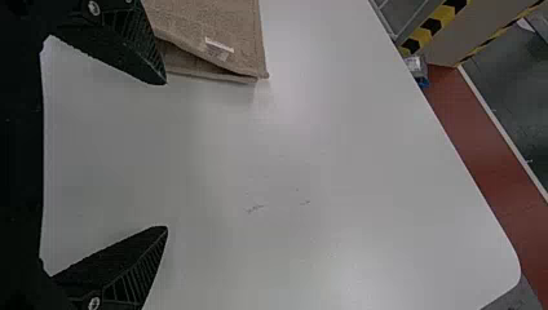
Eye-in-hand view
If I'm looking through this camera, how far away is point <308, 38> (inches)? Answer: 14.7
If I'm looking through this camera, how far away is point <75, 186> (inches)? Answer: 7.2
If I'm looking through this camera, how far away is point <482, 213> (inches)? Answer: 14.0
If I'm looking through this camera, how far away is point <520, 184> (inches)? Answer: 81.7
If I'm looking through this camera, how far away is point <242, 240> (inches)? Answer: 8.4
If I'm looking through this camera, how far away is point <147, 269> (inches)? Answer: 5.9
